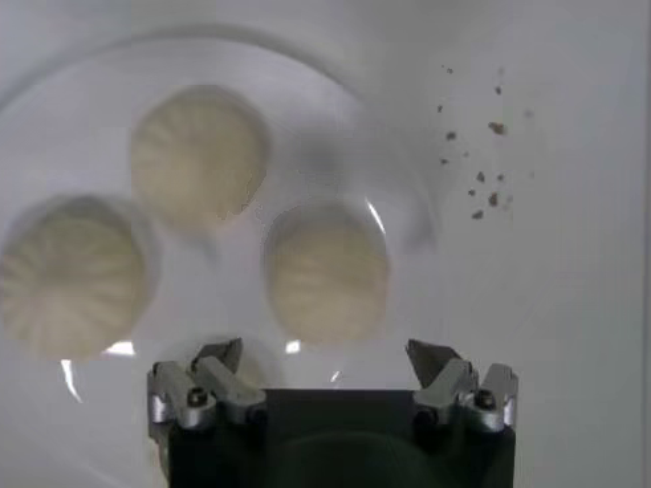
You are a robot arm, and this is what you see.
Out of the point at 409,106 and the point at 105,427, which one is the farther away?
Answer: The point at 409,106.
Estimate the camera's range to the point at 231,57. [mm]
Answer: 267 mm.
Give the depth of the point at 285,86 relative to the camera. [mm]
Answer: 279 mm.
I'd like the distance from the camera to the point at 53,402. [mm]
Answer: 257 mm.
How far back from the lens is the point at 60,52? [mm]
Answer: 260 mm.
